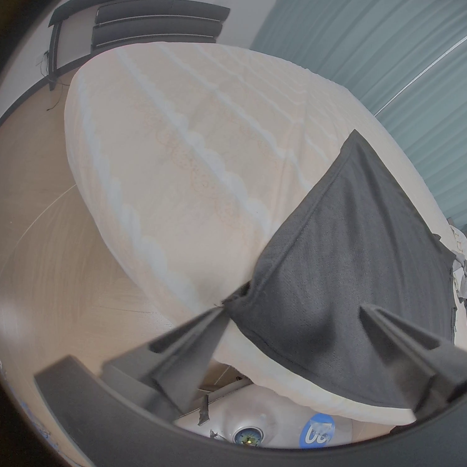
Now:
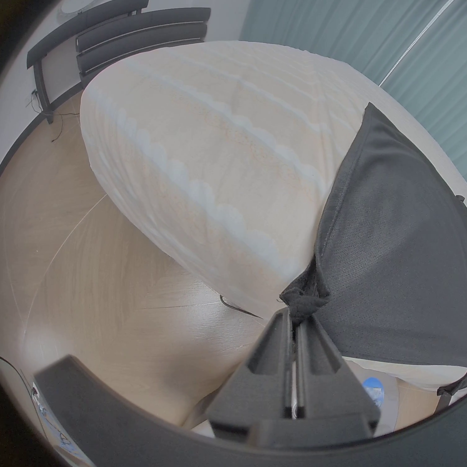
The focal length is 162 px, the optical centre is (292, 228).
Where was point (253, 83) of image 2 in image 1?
[228, 96]
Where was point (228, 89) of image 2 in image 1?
[197, 99]
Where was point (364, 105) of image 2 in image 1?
[348, 133]
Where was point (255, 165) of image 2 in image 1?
[191, 195]
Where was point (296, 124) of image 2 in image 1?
[258, 147]
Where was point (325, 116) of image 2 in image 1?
[297, 142]
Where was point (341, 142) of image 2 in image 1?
[308, 172]
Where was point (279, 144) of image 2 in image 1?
[227, 171]
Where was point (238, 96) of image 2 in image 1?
[204, 109]
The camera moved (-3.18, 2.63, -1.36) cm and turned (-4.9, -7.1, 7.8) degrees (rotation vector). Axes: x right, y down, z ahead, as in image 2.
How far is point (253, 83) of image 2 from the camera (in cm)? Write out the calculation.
Same point in image 1: (228, 96)
Lens distortion: too large to triangulate
Depth by eye ≈ 17.4 cm
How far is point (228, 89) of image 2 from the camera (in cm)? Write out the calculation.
Same point in image 1: (197, 99)
Lens distortion: too large to triangulate
Depth by eye ≈ 14.8 cm
